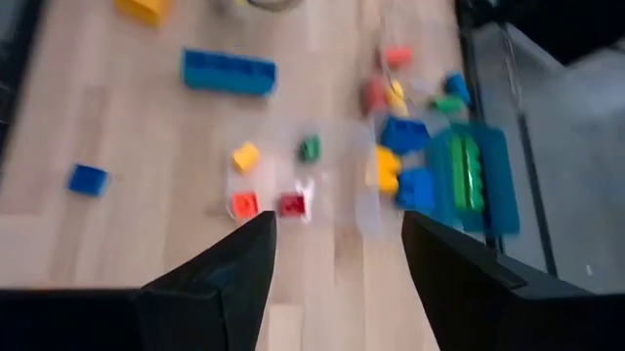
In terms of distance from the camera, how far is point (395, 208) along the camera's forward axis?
52.2 cm

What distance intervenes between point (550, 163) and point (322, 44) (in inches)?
76.20

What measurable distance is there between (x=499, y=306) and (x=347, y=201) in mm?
438

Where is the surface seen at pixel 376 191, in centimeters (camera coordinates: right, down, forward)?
(10.7, 2.5, 51.9)

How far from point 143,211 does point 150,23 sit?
11.22 inches

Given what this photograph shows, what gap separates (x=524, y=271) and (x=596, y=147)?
2.685 metres

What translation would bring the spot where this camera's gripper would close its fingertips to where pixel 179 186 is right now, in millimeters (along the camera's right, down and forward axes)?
(-190, -4, 324)

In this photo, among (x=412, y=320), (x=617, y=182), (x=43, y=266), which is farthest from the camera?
(x=617, y=182)

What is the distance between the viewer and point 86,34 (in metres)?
0.446

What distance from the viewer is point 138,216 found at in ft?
1.343

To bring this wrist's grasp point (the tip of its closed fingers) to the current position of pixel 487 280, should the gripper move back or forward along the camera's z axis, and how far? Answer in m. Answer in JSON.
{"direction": "back", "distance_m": 0.043}

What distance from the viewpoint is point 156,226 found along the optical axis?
1.355ft

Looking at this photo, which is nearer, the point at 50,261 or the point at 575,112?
the point at 50,261

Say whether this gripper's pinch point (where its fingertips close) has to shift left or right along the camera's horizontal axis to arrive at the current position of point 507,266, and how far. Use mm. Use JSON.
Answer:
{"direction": "right", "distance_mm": 31}

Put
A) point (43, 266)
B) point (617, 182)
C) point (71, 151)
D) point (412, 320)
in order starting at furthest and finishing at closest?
point (617, 182) → point (412, 320) → point (71, 151) → point (43, 266)

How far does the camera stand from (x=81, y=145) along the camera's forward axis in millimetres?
410

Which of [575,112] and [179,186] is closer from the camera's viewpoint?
[179,186]

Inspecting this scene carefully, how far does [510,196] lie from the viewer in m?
0.526

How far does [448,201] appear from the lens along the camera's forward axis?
1.599ft

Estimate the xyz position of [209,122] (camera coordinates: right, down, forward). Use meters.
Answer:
(-0.149, -0.079, 0.468)

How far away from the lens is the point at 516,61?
2025 mm

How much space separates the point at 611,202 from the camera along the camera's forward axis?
1.948 metres

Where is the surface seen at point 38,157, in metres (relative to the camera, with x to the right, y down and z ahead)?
(-0.340, -0.023, 0.393)

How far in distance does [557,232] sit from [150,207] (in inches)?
82.32

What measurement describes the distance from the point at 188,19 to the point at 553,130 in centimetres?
225.0

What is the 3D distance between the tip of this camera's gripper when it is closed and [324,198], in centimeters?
38.3
